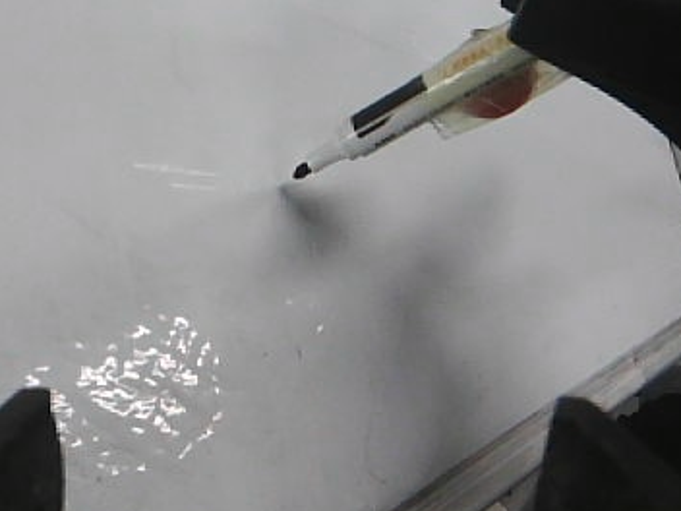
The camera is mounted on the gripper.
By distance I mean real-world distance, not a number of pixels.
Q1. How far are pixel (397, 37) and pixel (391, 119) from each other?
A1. approximately 3.6 in

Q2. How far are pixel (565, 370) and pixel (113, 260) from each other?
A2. approximately 9.8 in

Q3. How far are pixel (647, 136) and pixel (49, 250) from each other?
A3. approximately 15.8 in

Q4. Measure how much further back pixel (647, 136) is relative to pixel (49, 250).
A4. approximately 11.9 in

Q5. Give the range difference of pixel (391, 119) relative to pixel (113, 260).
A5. approximately 1.8 in

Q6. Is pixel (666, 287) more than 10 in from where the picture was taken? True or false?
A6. true

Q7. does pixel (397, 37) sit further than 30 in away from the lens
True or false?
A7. false

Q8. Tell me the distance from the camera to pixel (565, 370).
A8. approximately 17.5 in

